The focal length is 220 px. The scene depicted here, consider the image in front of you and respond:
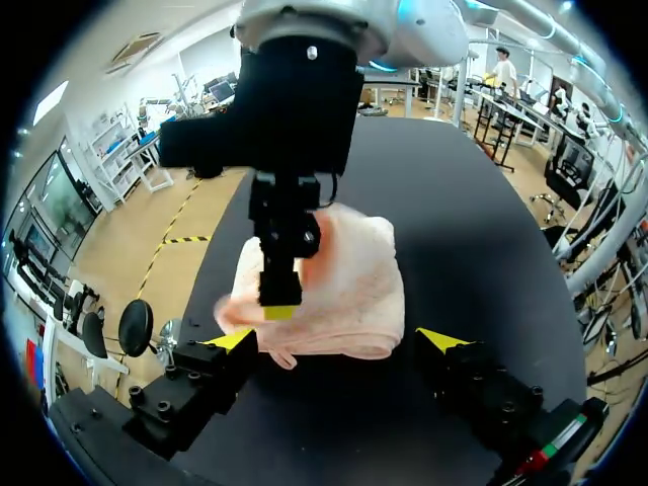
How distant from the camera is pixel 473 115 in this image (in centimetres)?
246.4

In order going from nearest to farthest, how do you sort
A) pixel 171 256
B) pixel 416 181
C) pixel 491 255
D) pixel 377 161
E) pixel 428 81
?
1. pixel 491 255
2. pixel 416 181
3. pixel 377 161
4. pixel 171 256
5. pixel 428 81

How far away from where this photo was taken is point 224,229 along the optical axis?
1.196ft

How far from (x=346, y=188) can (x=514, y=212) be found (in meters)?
0.372

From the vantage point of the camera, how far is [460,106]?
5.240 feet

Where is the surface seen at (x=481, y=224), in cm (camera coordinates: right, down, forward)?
(27.0, -4.8, 32.1)

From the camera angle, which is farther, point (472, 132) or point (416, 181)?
point (472, 132)

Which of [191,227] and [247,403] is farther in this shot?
[191,227]

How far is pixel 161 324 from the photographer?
1007 mm

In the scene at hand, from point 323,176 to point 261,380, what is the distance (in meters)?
0.375

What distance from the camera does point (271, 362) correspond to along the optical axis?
221 millimetres

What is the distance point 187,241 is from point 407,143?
163.7 centimetres

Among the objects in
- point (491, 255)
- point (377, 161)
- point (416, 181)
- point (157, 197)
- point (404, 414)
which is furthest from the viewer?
point (157, 197)

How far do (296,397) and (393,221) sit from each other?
0.289 metres

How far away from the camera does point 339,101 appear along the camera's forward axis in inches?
3.38

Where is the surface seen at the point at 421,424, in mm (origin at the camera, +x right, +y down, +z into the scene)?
(97, 190, 161)

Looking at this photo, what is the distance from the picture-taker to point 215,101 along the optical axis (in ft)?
4.780

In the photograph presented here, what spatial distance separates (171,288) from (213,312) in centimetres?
132.0

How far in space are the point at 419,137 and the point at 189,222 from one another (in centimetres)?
180.8

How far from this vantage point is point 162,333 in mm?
920

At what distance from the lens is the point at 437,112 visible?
7.545ft

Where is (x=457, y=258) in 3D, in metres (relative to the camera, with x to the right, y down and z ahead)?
(0.187, 0.012, 0.285)

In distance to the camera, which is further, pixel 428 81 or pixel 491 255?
pixel 428 81
